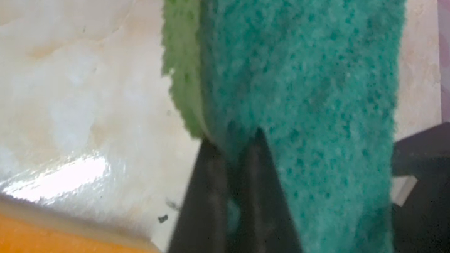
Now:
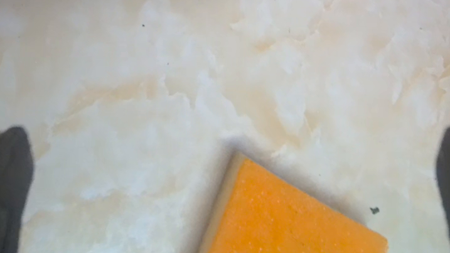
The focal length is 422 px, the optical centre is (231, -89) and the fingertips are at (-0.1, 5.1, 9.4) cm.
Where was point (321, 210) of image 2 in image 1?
[90, 251]
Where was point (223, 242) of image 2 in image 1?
out of view
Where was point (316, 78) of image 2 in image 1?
[113, 83]
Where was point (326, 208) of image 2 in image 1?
[98, 244]
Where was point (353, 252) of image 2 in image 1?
out of view
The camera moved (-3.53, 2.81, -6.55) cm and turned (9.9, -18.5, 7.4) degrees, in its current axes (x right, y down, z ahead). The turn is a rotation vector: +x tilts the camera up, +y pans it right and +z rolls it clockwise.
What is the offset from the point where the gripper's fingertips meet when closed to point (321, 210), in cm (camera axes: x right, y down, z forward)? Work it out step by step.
In image 1: (90, 251)
Lens distortion: small
Without the rotation = (90, 251) rotated by (-9.9, 18.5, -7.4) degrees = (274, 382)
Disparity in y = 382 - 210 = 172 px
Pixels from centre = 382 - (-89) = 471 px
Depth = (focal length * move down - pixels from centre * move ahead) / disparity = (422 * 2.81 - 471 * (-6.55)) / 172 = (1185.82 - (-3085.05)) / 172 = 4270.87 / 172 = 24.8 cm
Right of the camera ~ 5.3 cm
Down from the camera ~ 16.5 cm
Offset = (right, down, depth) - fingertips = (5.3, 16.5, 24.8) - (-0.1, 5.1, 9.4) = (5.4, 11.4, 15.4) cm
Between the fingers? no
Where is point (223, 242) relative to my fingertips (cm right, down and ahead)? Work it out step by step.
In image 1: out of view, so can't triangulate
Estimated depth ~ 22.3 cm
Right of the camera ~ -0.4 cm
Down from the camera ~ 16.4 cm
Offset = (right, down, depth) - fingertips = (-0.4, 16.4, 22.3) - (-0.1, 5.1, 9.4) = (-0.3, 11.3, 12.9) cm
Between the fingers? no
